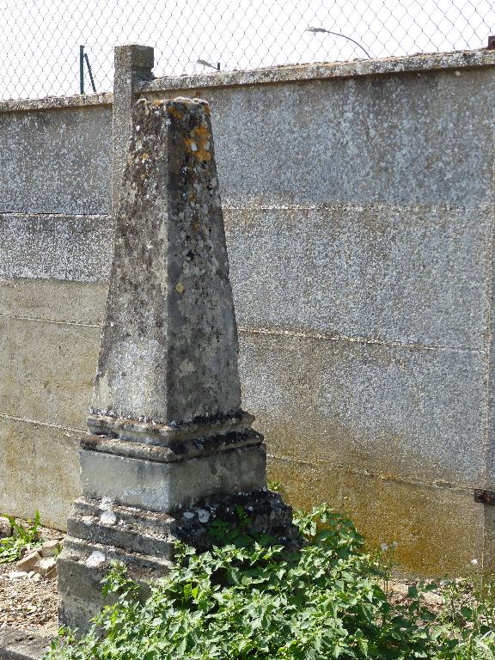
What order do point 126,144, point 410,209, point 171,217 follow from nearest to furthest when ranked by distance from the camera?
point 171,217, point 410,209, point 126,144

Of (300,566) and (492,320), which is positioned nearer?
(300,566)

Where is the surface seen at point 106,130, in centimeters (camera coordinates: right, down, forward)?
(-92, -130, 609)

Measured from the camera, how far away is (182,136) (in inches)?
163

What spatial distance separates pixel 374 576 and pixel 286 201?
2.10 meters

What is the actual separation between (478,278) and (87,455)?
6.79ft

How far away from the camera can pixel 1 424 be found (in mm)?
6824

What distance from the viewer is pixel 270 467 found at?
17.8 feet

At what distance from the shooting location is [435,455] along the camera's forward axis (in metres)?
4.82

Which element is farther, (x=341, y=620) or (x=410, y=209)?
(x=410, y=209)

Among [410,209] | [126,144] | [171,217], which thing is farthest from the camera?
[126,144]

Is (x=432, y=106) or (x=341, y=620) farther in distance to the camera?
(x=432, y=106)

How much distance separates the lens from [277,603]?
3496 mm

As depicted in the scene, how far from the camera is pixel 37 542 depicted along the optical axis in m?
6.37

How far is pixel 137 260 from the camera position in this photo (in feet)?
13.6

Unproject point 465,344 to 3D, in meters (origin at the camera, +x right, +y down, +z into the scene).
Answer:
(1.09, 0.07, 4.67)

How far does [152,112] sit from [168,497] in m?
1.68

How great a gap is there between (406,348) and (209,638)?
2.01m

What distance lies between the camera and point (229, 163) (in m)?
5.49

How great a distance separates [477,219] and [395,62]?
92 cm

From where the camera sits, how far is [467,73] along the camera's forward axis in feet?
15.1

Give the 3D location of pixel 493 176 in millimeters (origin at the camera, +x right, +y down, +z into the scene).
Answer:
(1195, -745, 4551)

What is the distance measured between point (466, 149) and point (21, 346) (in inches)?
138
